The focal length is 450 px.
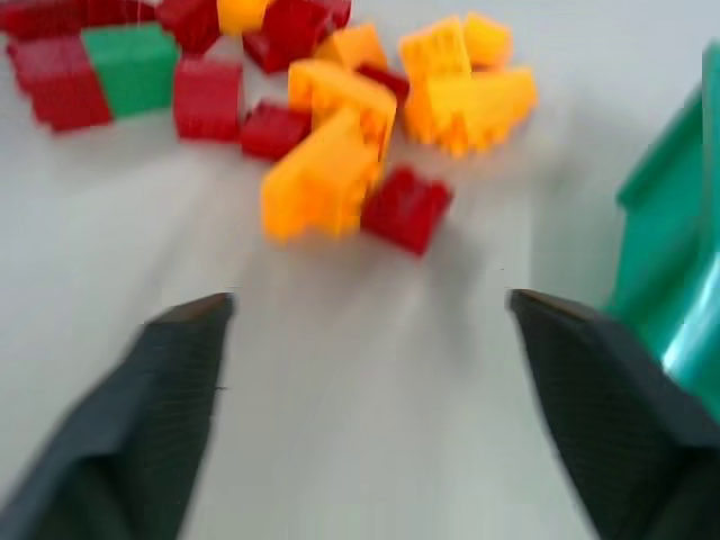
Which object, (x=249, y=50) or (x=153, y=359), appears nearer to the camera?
(x=153, y=359)

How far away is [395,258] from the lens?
0.20 meters

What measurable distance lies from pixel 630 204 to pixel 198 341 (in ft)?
0.65

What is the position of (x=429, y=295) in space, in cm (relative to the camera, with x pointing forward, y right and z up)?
(18.7, 3.1, -1.1)

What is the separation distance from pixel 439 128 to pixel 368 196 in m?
0.05

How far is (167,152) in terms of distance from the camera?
0.712ft

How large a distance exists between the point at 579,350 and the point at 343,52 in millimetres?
203

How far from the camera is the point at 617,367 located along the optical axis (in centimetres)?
6.4

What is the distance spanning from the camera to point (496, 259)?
0.651 feet

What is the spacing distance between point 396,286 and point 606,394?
0.410 ft

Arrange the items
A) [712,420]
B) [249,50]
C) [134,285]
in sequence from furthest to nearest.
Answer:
[249,50]
[134,285]
[712,420]

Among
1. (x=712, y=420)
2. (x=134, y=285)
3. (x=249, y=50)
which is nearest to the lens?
(x=712, y=420)

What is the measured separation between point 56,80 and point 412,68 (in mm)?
164

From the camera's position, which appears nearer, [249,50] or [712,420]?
[712,420]

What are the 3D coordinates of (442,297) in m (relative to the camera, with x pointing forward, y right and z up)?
(0.187, 0.037, -0.012)

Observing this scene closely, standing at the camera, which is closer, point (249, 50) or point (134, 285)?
point (134, 285)

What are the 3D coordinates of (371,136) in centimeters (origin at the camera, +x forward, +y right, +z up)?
(20.0, 0.8, 6.0)

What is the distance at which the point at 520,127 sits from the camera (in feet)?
0.83

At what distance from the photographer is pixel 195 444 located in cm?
7.4

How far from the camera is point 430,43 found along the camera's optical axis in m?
0.22

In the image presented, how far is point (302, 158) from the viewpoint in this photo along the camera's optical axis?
6.83 inches

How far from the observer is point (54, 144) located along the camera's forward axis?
210mm

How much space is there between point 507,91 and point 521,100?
1.0cm
